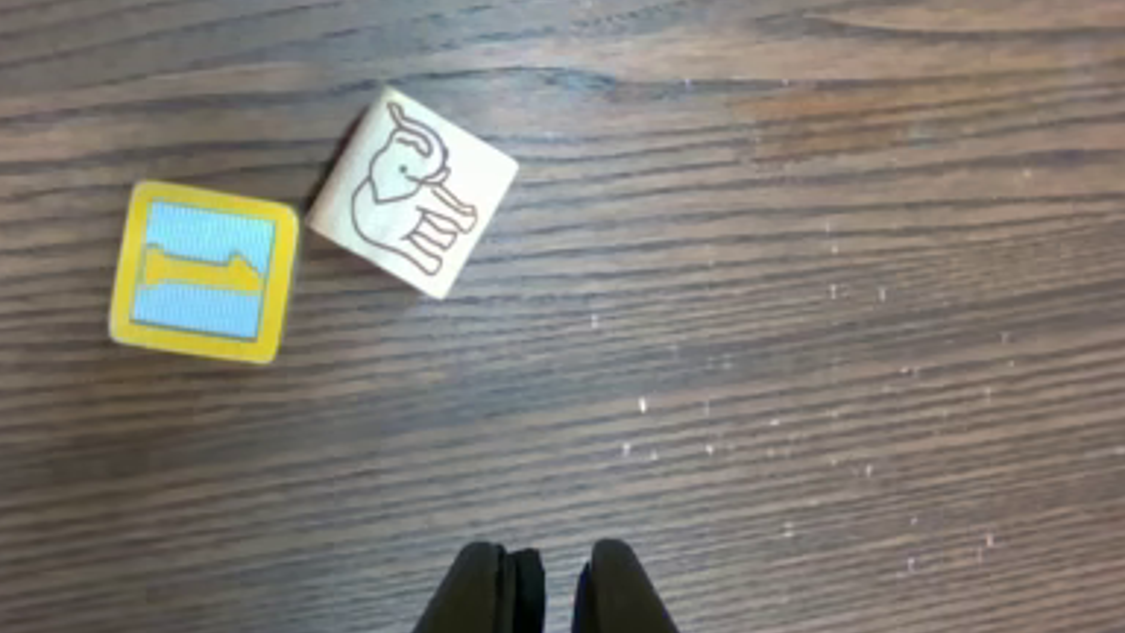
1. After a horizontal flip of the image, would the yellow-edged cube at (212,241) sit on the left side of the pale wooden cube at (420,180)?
no
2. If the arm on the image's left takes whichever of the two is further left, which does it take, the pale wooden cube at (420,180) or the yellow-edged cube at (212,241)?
the yellow-edged cube
